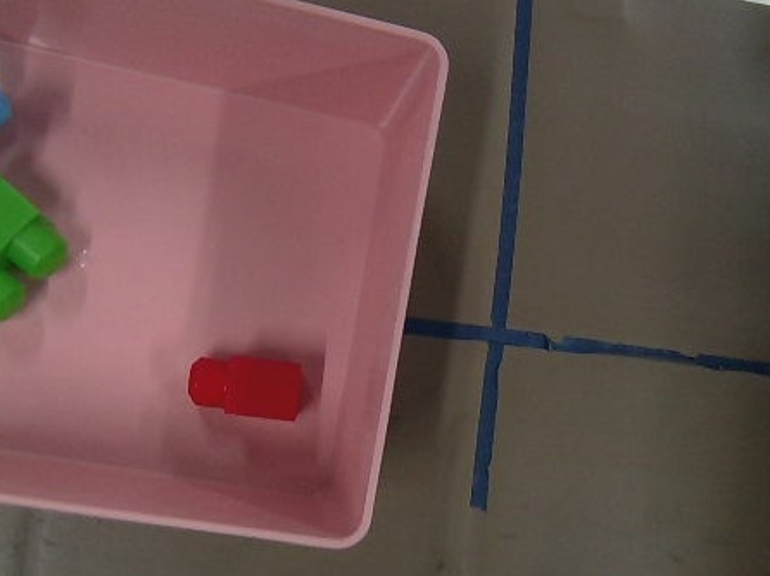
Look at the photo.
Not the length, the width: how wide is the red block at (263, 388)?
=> Just about 3.1 centimeters.
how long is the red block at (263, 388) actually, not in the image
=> Roughly 6.2 centimeters.
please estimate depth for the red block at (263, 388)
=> 43.3 centimeters, roughly.
